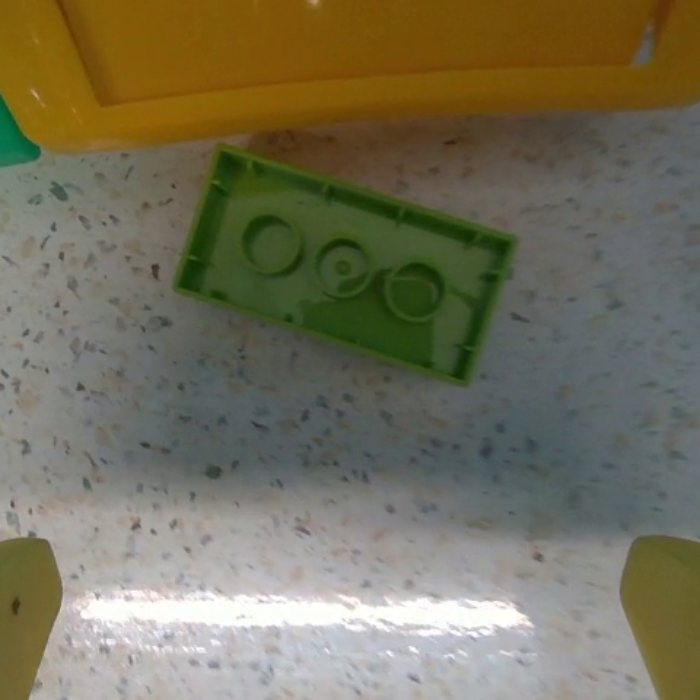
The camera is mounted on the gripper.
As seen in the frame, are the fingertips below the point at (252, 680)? no
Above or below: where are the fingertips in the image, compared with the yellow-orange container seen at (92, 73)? below
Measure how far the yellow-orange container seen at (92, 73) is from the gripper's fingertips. approximately 0.088 m
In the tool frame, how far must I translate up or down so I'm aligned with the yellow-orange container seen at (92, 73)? up: 0.073 m
